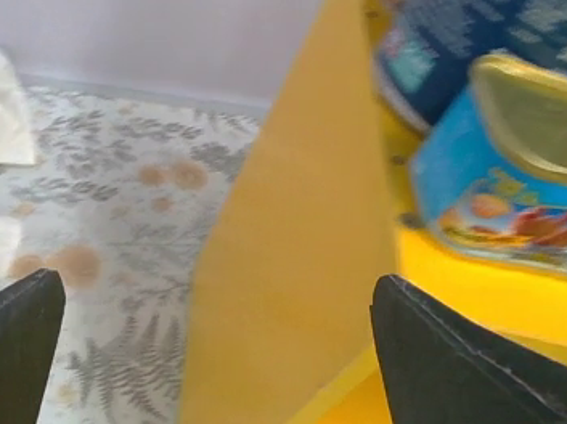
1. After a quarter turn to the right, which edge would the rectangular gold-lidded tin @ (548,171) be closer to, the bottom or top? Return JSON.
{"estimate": "bottom"}
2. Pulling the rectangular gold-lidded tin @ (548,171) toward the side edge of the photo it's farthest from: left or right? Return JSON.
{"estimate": "left"}
